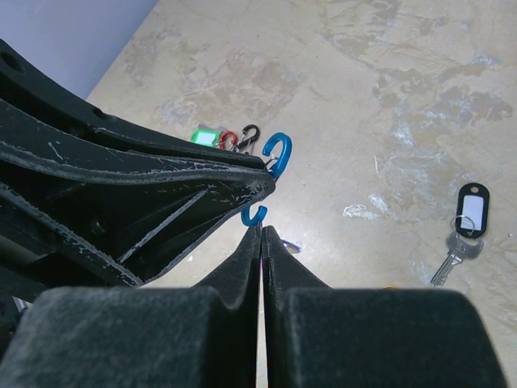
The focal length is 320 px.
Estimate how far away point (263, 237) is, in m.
0.13
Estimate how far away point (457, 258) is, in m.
0.26
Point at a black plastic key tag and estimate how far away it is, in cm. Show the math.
Pixel: (472, 196)
Edges: (469, 238), (475, 182)
Apparent span = √((475 − 469)² + (238 − 182)²) = 56 px
Actual span ≈ 4.9 cm
Distance = focal length × actual span ÷ apparent span = 320 × 4.9 ÷ 56 = 28.0 cm
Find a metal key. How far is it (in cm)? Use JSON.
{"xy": [460, 250], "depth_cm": 25.7}
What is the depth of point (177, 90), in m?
0.48
